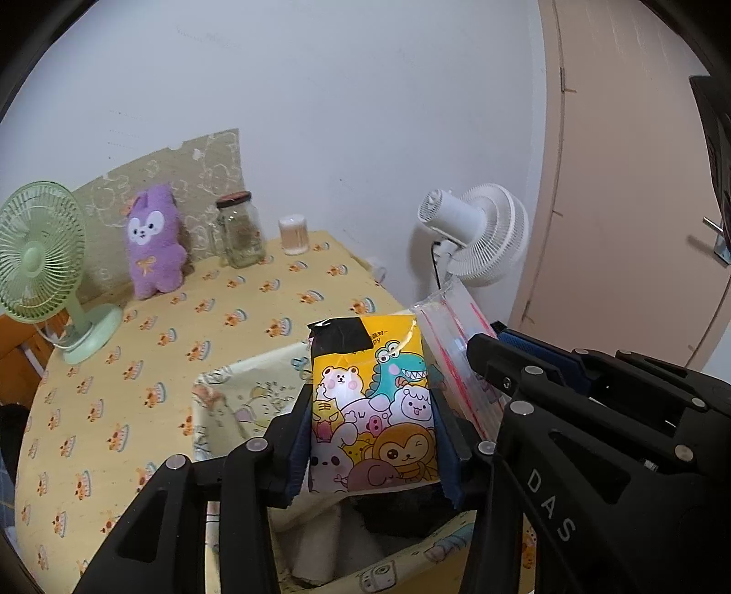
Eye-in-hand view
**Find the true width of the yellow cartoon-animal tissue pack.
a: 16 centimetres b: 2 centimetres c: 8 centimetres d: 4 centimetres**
d: 4 centimetres

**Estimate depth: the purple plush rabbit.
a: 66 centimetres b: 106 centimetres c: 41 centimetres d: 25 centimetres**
c: 41 centimetres

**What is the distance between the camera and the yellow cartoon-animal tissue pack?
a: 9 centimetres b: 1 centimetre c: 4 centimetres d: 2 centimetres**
a: 9 centimetres

